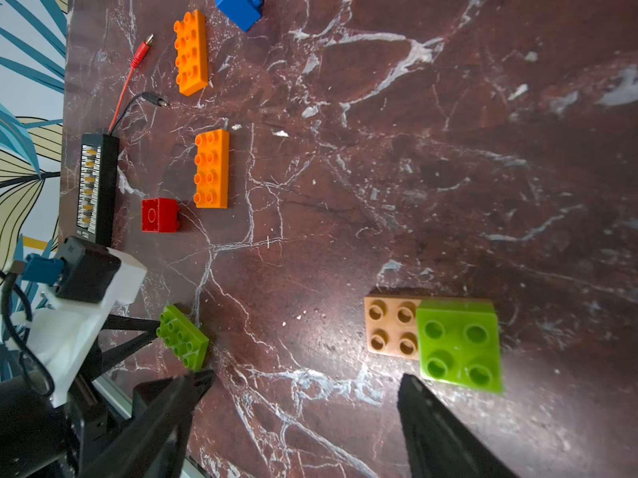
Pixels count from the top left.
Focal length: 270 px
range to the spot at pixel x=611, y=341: 12.8 centimeters
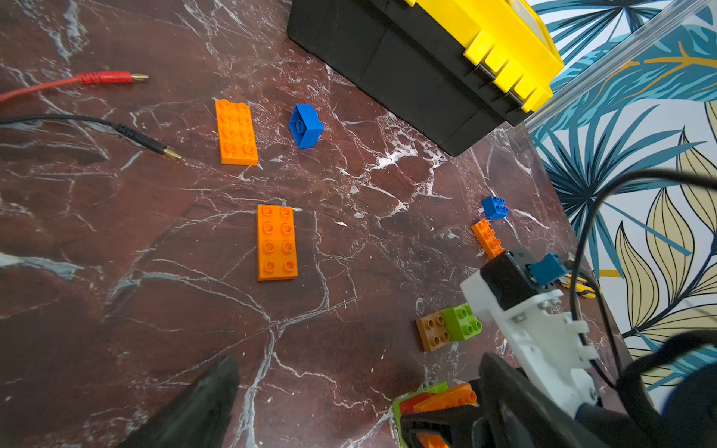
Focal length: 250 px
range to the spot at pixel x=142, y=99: 22.1 centimeters
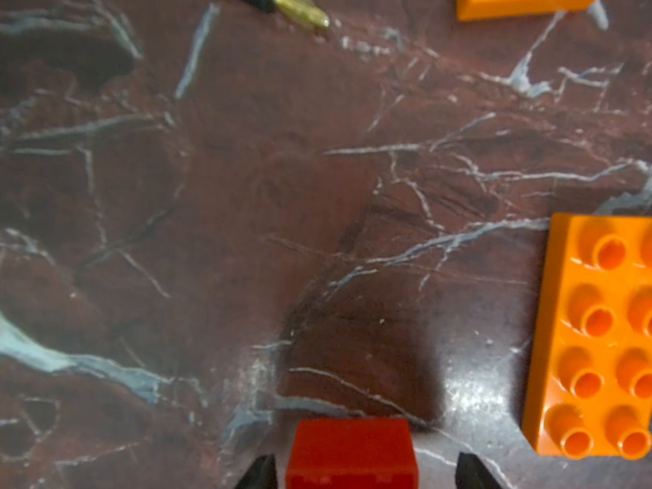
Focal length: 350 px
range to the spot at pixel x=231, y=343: 10.3 centimeters
